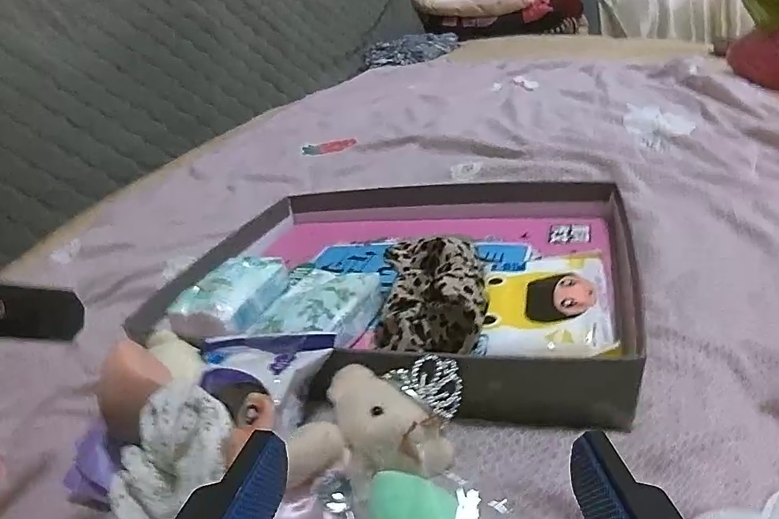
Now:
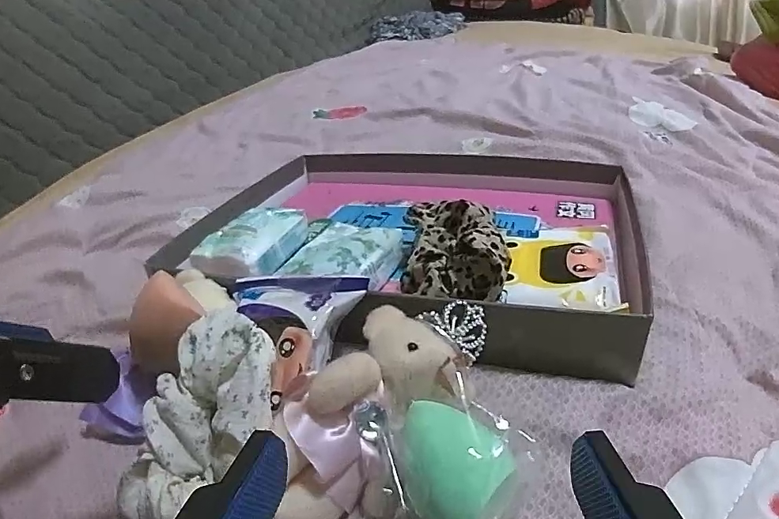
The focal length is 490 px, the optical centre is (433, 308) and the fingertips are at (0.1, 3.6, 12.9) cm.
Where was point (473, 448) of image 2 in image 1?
out of view
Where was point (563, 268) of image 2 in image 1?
[550, 304]
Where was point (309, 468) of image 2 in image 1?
out of view
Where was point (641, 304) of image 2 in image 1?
[635, 340]
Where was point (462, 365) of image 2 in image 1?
[434, 426]
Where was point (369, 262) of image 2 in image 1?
[344, 313]
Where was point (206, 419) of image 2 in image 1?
[168, 494]
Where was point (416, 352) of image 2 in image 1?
[380, 418]
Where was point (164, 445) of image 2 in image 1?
out of view
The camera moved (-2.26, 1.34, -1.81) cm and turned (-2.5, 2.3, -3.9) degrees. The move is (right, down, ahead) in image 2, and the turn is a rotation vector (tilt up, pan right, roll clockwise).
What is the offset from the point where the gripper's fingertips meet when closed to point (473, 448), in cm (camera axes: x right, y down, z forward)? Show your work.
In image 1: out of view, so can't triangulate
Depth by eye ≈ 16.3 cm
Right of the camera ≈ 1.4 cm
Down from the camera ≈ 4.8 cm
From the fingertips = (right, down, depth) − fingertips = (1.4, 4.8, 16.3) − (0.1, 3.6, 12.9) = (1.3, 1.2, 3.4) cm
If I closed now, would that point be between the fingertips? no
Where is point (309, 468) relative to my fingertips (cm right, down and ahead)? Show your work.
In image 1: out of view, so can't triangulate
Depth by eye ≈ 17.3 cm
Right of the camera ≈ -4.6 cm
Down from the camera ≈ 6.0 cm
From the fingertips = (right, down, depth) − fingertips = (-4.6, 6.0, 17.3) − (0.1, 3.6, 12.9) = (-4.7, 2.4, 4.4) cm
If I closed now, would that point be between the fingertips? no
